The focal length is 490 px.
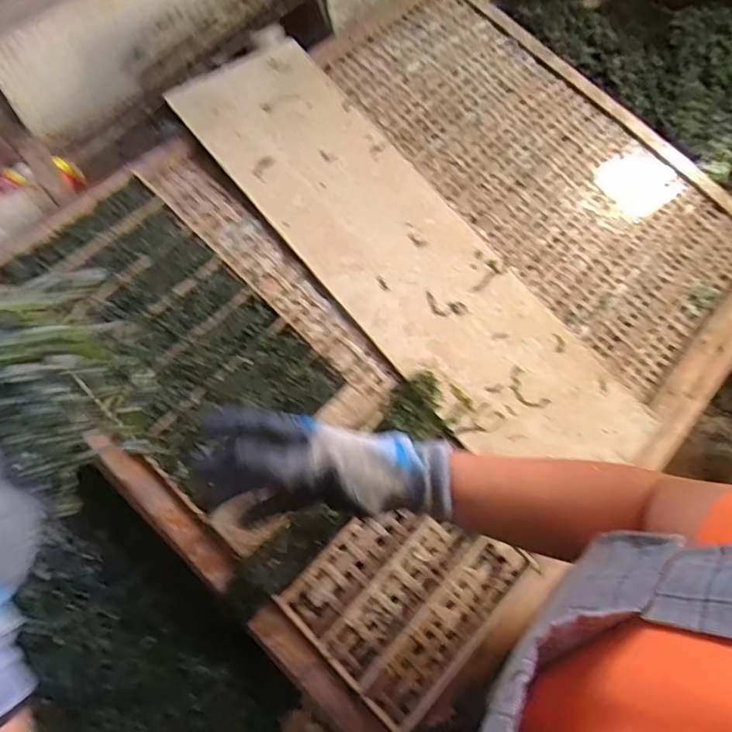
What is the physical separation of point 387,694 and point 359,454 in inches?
13.07

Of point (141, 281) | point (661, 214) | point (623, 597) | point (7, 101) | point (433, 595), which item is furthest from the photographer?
point (661, 214)

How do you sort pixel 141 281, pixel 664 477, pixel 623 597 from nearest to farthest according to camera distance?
pixel 623 597, pixel 664 477, pixel 141 281

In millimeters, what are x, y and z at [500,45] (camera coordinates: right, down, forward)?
(233, -555, 851)

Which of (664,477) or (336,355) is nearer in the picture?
(664,477)

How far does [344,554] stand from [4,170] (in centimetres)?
69.6

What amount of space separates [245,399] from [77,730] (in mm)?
350

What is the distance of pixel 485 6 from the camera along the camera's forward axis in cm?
87.4

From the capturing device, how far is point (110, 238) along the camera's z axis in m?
0.632

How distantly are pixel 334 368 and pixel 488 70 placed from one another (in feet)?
1.951

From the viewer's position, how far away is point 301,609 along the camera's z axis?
1.776 feet

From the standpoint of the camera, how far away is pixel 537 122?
32.19 inches

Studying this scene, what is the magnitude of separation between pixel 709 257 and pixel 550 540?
2.249ft

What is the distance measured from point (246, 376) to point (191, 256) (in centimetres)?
18.0

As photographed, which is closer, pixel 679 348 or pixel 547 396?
pixel 547 396

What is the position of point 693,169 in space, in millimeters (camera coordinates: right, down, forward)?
(571, -343, 856)

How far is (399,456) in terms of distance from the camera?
37.6 centimetres

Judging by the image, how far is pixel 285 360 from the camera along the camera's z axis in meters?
0.609

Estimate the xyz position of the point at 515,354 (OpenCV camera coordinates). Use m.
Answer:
(0.203, -0.015, 0.670)

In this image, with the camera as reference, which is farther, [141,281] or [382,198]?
[382,198]

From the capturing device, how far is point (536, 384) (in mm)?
661

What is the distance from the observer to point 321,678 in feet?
1.682

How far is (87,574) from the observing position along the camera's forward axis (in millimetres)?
563
